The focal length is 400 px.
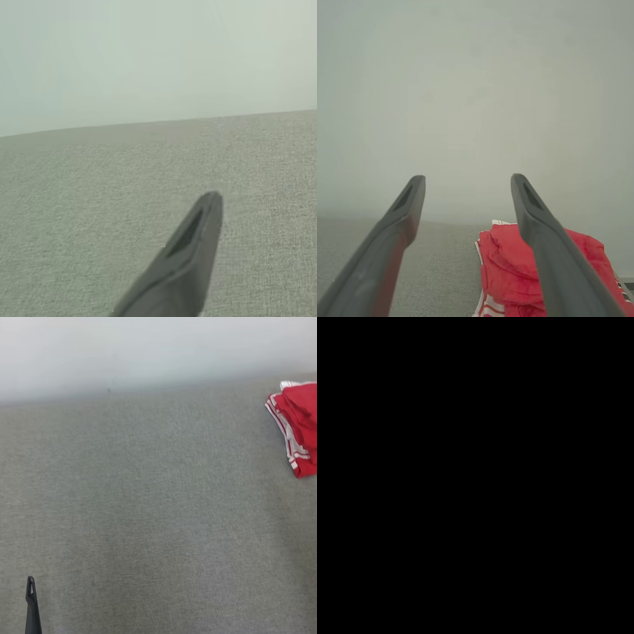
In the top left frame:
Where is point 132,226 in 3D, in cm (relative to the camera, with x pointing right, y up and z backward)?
(-1.7, -4.8, -29.9)

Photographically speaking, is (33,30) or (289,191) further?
(33,30)

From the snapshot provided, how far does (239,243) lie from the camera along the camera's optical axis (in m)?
0.25

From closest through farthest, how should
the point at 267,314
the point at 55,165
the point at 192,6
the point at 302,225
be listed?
the point at 267,314 < the point at 302,225 < the point at 55,165 < the point at 192,6

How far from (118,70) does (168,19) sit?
0.10 metres

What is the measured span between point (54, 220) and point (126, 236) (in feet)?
0.22

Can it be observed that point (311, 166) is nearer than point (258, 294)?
No

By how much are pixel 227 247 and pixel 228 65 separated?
39.5 centimetres

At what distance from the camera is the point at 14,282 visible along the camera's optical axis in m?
0.28

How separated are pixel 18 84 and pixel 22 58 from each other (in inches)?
1.54

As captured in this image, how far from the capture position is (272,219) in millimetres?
263

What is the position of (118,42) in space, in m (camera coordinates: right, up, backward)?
(-0.050, 0.161, -0.606)

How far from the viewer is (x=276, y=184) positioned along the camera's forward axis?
0.30 metres

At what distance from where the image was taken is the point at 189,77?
2.001 ft

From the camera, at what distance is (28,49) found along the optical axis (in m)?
0.63

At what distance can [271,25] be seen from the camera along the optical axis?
55.5 cm

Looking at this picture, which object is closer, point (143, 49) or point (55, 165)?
point (55, 165)

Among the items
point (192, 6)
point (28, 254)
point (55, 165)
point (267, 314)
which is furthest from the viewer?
point (192, 6)

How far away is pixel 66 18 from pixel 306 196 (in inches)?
17.74

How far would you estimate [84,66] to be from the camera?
2.062ft

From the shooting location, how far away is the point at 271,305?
206 millimetres

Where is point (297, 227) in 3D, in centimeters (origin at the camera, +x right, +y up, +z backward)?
(9.0, -4.6, -25.0)

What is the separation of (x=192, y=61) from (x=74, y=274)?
1.329 feet
